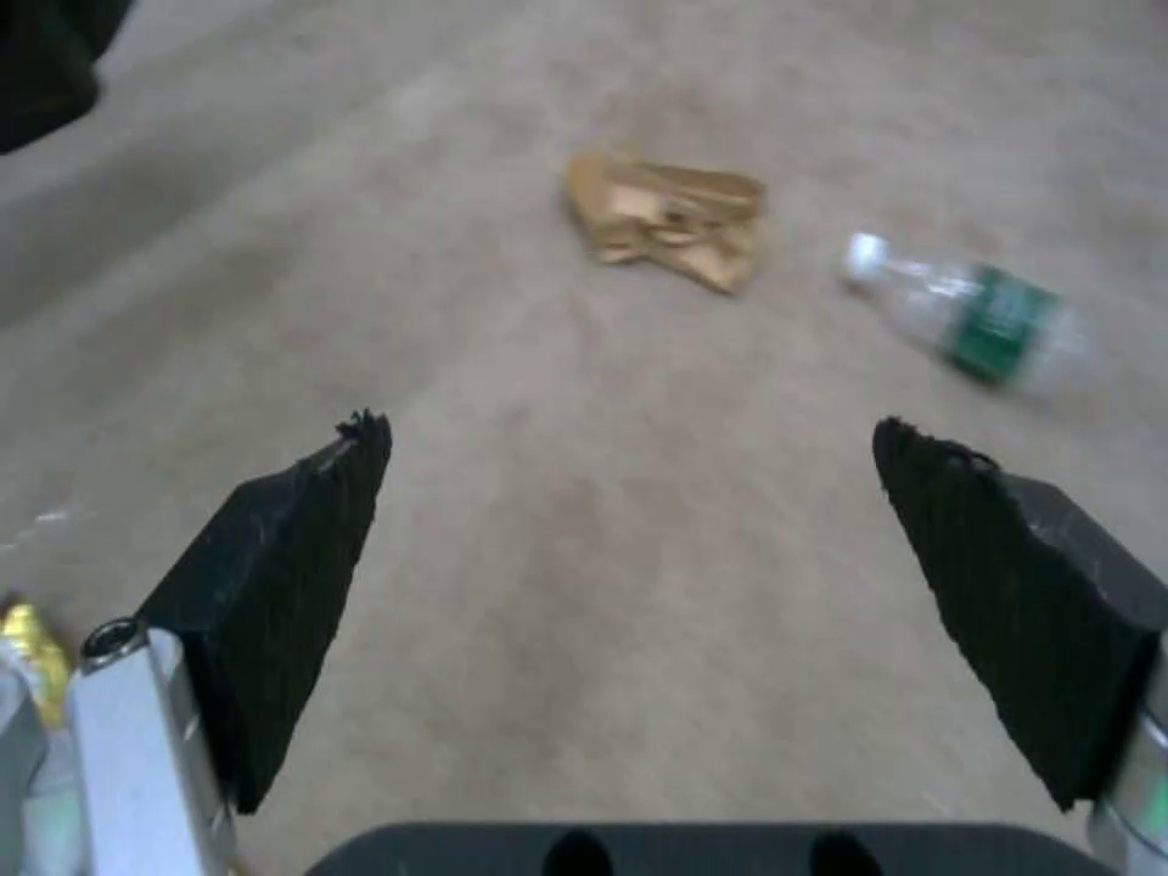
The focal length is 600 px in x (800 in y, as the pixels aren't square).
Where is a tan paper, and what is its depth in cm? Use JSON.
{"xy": [668, 220], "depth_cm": 50.8}
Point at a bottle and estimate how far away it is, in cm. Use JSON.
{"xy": [975, 320], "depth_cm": 46.7}
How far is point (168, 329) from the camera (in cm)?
44.5
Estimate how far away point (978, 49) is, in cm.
77.0
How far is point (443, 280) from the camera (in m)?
0.494
